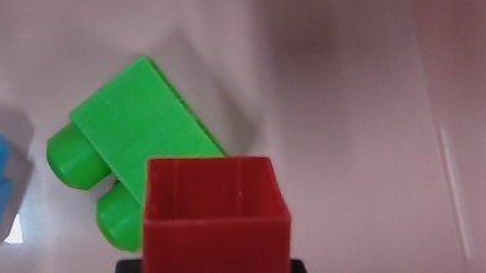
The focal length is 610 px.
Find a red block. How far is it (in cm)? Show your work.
Position in the image: (216, 267)
Edges: (142, 263), (288, 263)
Span in pixels = 288 - 142 = 146 px
Physical span: about 3.2 cm
Depth = focal length * physical span / span in pixels = 610 * 3.2 / 146 = 13.4 cm
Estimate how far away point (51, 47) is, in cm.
27.2
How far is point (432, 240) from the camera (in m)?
0.265
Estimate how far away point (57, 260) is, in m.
0.275
